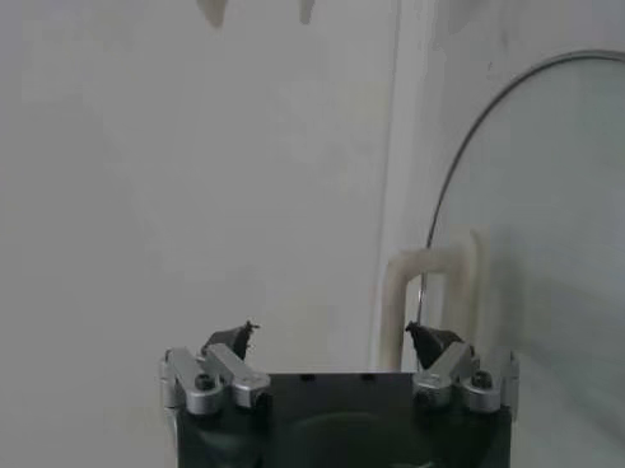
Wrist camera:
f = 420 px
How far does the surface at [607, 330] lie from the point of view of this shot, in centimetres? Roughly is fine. About 16 cm.
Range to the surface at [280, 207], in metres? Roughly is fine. About 0.55 m.
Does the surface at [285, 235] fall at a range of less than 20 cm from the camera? Nope.
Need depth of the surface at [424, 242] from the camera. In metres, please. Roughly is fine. About 0.38 m.
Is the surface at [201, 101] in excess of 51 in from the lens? Nope.
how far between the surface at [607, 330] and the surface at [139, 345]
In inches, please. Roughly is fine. About 20 in.
